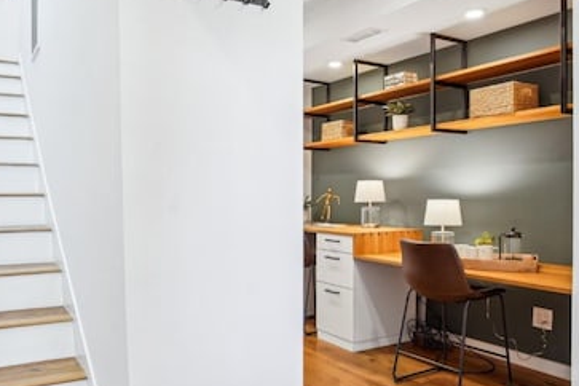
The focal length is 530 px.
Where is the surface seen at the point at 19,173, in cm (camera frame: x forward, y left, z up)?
(329, 171, 13)

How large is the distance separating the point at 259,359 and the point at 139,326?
1.64 ft

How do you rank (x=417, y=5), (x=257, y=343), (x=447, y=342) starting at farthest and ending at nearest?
(x=447, y=342)
(x=417, y=5)
(x=257, y=343)

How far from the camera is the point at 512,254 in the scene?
3.51m

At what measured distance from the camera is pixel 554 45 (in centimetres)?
351

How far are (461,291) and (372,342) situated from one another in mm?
1194

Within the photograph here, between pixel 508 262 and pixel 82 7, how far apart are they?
275 cm

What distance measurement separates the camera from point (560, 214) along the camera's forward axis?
11.6 ft

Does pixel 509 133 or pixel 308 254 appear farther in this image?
pixel 308 254

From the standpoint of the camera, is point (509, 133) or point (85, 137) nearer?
point (85, 137)

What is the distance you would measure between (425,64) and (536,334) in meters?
2.24

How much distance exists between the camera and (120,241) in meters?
1.79

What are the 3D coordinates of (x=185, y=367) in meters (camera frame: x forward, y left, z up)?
(1.86, 0.37, -0.61)

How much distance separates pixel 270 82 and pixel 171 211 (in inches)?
24.8

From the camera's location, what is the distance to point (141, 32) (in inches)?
69.2

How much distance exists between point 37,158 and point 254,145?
212cm

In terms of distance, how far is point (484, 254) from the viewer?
3607 mm

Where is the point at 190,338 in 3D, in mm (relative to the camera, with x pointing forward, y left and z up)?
(1867, 351, -515)

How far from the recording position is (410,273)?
335cm

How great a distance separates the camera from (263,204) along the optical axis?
2.03 metres

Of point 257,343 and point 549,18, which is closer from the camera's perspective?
point 257,343

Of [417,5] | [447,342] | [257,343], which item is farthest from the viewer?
[447,342]

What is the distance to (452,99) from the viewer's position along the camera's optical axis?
13.7 ft
